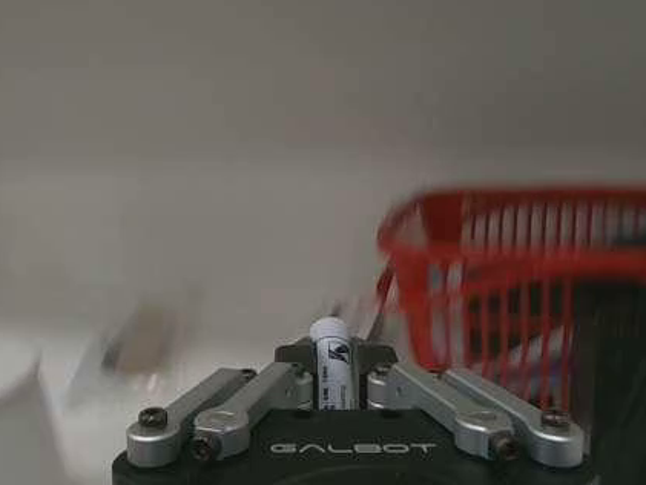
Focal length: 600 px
Point (249, 273) is at a depth of 61.9 centimeters.
In terms of distance to the camera, between point (49, 264) and point (235, 97) the larger belongs to point (49, 264).
A string stretched from point (140, 194) to point (410, 83) would measure 30.6 centimeters.
In this image, the depth of point (382, 192) is roughly 55.2 centimeters.
The scene depth at point (263, 178) is 58.4 centimeters.
Measured from the camera, the farther of point (140, 194) and point (410, 83) is point (140, 194).
